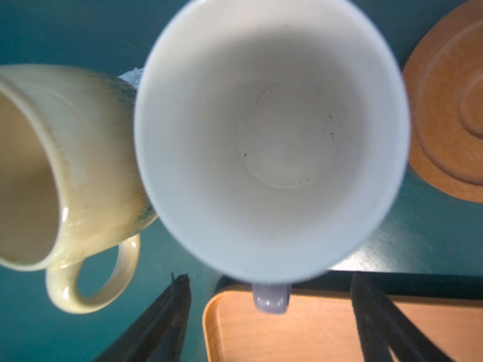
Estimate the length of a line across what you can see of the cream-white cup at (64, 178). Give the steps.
Physical span ≈ 12.0 cm
Endpoints: (64, 66), (64, 310)
Span in the image = 310 - 66 = 244 px
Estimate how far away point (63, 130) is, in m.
0.081
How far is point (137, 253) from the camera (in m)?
0.154
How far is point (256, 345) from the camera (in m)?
0.185
